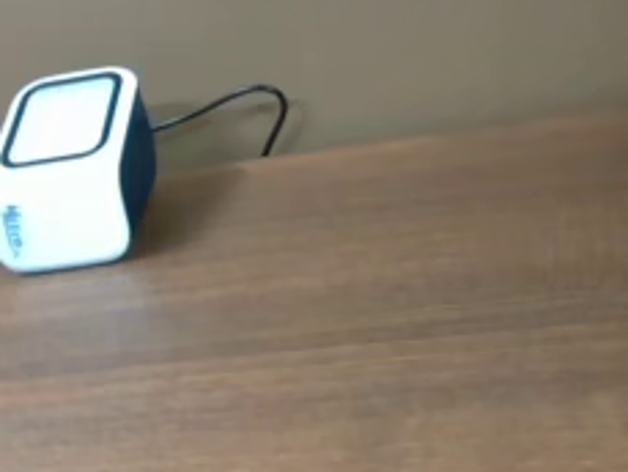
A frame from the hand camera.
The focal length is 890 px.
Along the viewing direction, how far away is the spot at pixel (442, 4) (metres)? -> 0.587 m
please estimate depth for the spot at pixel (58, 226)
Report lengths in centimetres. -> 54.1 cm
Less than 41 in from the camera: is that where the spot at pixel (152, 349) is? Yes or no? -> yes
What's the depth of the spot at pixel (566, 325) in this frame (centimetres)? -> 40.7 cm
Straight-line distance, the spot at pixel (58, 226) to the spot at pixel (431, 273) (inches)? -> 8.9 in
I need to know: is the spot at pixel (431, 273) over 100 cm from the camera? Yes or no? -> no
